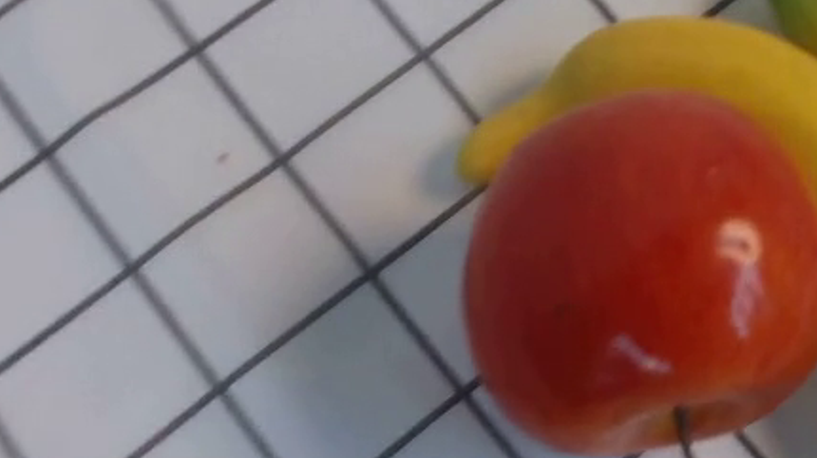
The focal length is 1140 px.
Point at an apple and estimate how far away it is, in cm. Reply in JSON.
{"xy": [650, 270], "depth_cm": 22.0}
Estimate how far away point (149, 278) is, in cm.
30.3
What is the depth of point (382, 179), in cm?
30.8
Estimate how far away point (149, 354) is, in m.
0.298
